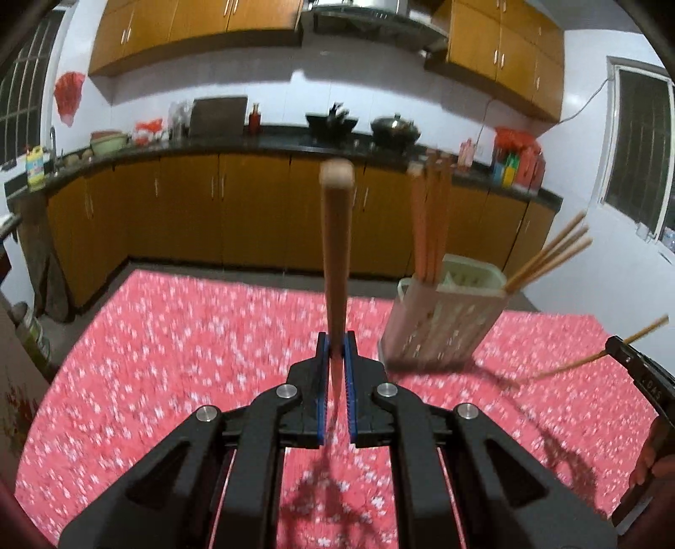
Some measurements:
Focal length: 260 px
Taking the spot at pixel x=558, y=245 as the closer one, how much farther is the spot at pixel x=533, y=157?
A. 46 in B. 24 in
A

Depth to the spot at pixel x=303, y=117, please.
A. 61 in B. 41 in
A

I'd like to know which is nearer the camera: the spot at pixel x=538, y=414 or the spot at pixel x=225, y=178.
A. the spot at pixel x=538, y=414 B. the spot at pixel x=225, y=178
A

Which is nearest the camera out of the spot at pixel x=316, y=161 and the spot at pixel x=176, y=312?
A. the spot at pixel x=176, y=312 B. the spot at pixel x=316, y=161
A

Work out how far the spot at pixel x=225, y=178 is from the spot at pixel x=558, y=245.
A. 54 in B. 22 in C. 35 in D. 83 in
A

